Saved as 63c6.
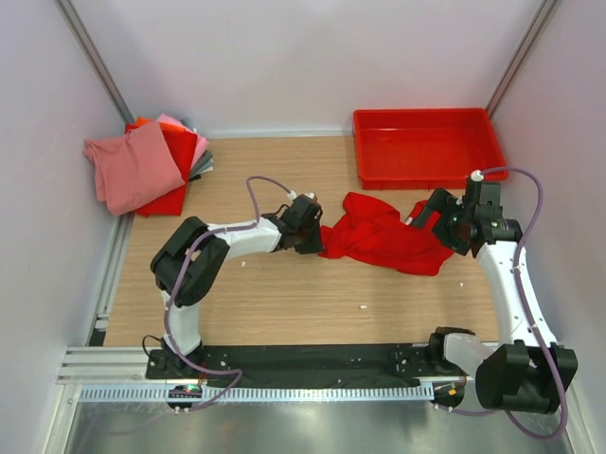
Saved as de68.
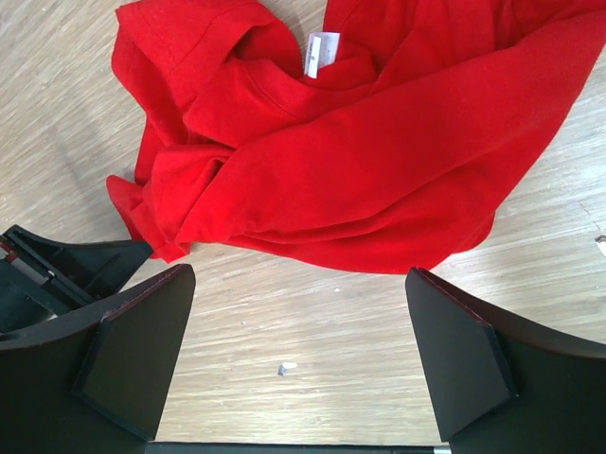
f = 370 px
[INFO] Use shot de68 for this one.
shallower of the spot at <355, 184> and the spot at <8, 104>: The spot at <355, 184>.
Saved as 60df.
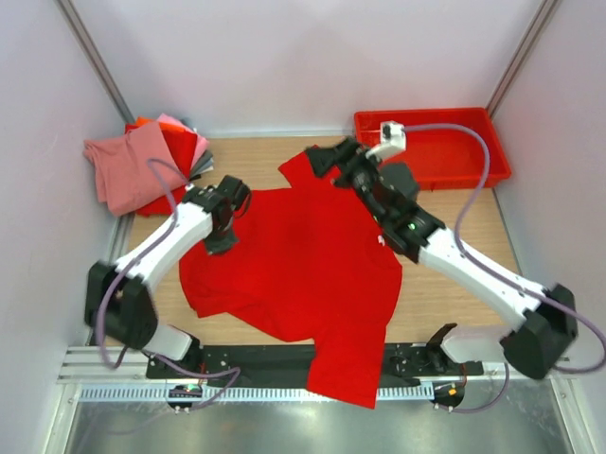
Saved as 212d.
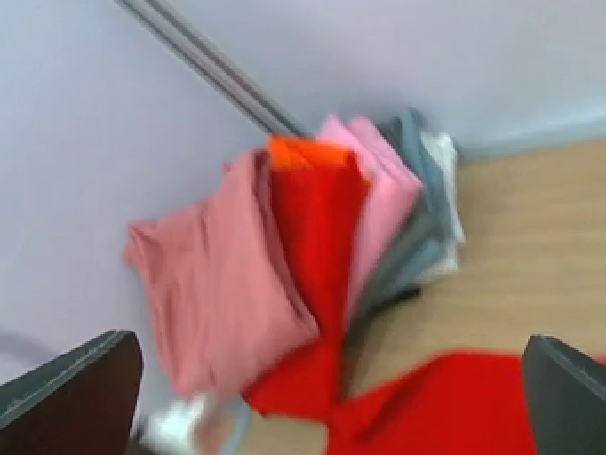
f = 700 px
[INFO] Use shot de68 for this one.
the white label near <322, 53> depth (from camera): 9.5 inches.
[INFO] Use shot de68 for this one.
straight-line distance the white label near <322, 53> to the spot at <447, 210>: 5.0 inches.
